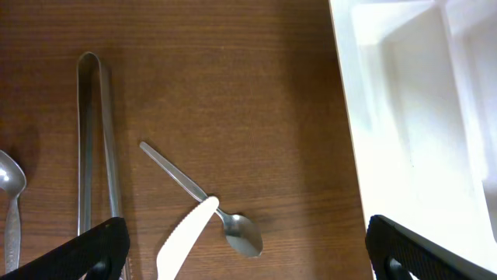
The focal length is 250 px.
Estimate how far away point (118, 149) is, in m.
0.225
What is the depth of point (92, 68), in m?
0.229
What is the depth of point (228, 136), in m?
0.232
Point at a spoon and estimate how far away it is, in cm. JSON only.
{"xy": [242, 232], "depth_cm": 21.4}
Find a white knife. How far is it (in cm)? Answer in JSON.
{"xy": [176, 247], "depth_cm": 21.7}
